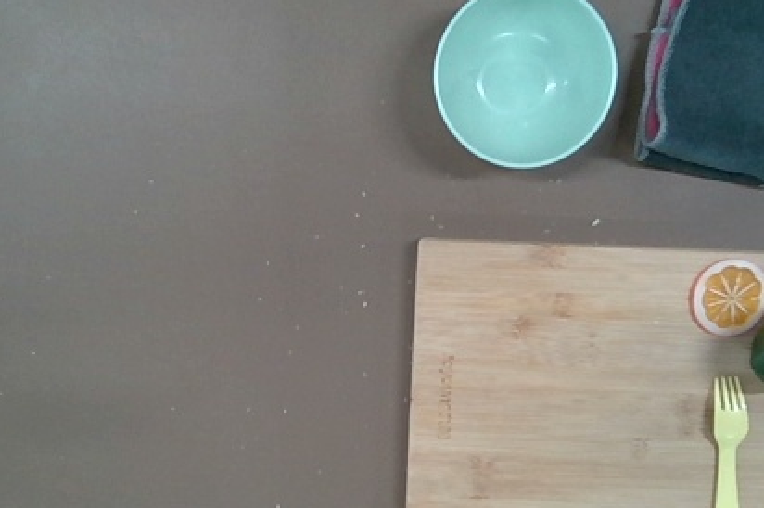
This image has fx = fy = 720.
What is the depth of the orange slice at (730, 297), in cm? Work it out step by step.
True size ≈ 5.5 cm
Opposite edges: (730, 260), (730, 334)
Size in the image = 334 − 260 = 74 px
Distance from the camera = focal length × true size ÷ size in the image = 720 × 5.5 ÷ 74 = 53.5 cm
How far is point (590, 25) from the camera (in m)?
0.462
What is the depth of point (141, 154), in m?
0.535
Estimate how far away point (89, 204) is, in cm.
54.4
